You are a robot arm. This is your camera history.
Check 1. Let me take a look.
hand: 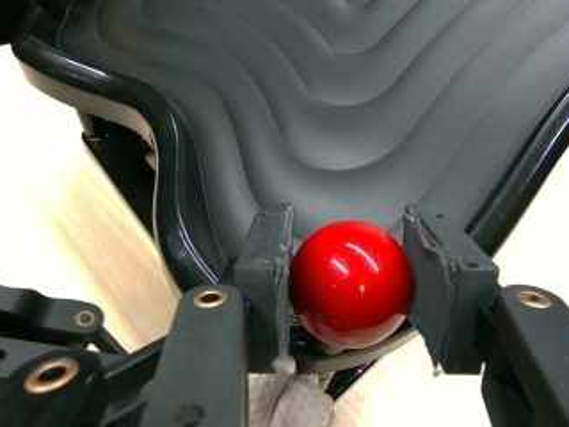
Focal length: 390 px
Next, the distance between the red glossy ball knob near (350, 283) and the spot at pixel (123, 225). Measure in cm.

22.4 cm

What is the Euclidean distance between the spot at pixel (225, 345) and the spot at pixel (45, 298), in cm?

8.3 cm

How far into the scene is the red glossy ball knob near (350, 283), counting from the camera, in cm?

8.5 cm

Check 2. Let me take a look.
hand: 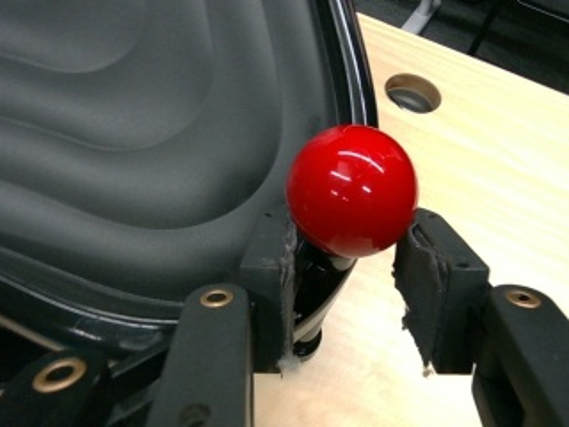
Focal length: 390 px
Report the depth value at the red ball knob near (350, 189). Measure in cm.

8.3 cm

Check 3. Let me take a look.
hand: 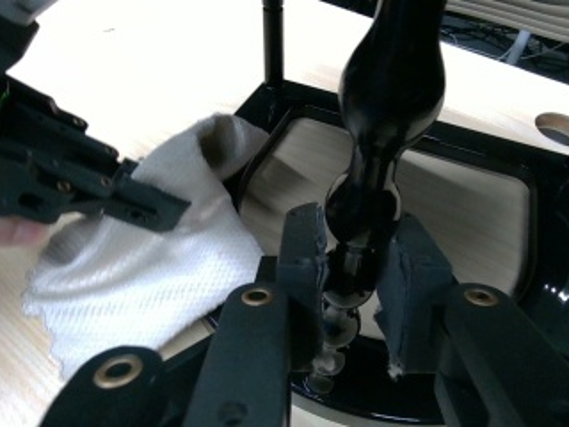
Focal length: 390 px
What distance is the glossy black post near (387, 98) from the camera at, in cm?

7.1 cm

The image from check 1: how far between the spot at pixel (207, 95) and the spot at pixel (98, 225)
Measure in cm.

14.2 cm

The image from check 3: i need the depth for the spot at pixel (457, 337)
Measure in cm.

6.5 cm

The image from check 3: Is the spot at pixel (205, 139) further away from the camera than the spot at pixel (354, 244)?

yes

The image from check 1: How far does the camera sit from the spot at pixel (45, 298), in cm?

11.5 cm

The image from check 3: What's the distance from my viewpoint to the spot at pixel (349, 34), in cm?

42.7 cm

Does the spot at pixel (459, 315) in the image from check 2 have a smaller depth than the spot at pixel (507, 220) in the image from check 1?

yes

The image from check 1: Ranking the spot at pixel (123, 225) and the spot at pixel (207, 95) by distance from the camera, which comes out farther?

the spot at pixel (123, 225)

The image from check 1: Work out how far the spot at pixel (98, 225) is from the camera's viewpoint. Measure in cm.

27.1 cm

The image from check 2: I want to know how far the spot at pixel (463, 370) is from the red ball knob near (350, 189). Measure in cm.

4.5 cm

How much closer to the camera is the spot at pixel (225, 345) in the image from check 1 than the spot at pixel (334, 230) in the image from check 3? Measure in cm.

3.7 cm

